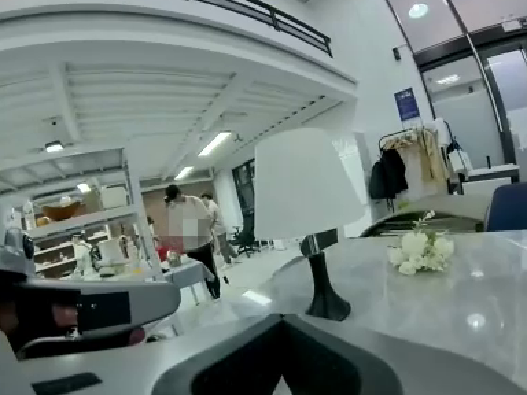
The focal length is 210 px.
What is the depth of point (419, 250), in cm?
47.2
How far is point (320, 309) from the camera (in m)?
0.403
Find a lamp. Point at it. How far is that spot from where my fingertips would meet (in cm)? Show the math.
Where the fingertips would meet: at (268, 310), depth ~ 10.7 cm
Lamp: at (305, 195), depth ~ 32.5 cm
Ahead = object depth - fingertip depth = 32.5 - 10.7 = 21.8 cm
Right of the fingertips ~ 4.4 cm
Down from the fingertips ~ -8.0 cm
Total distance = sqrt(ahead**2 + right**2 + down**2) = sqrt(21.8**2 + 4.4**2 + (-8.0)**2) = 23.6 cm
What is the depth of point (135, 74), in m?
1.707
